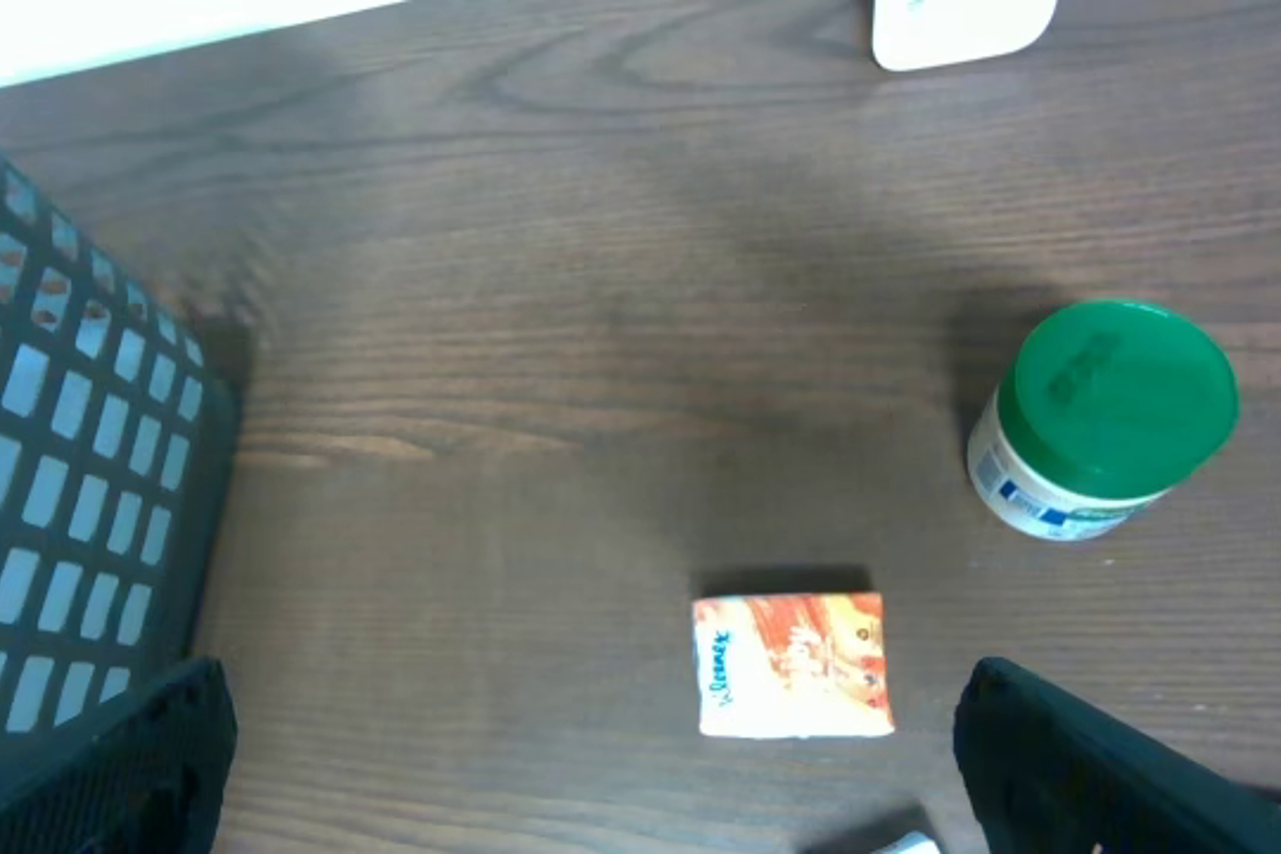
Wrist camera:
Quick check: width of the orange packet at pixel (786, 648)? (in inches) Just the number. -> 3
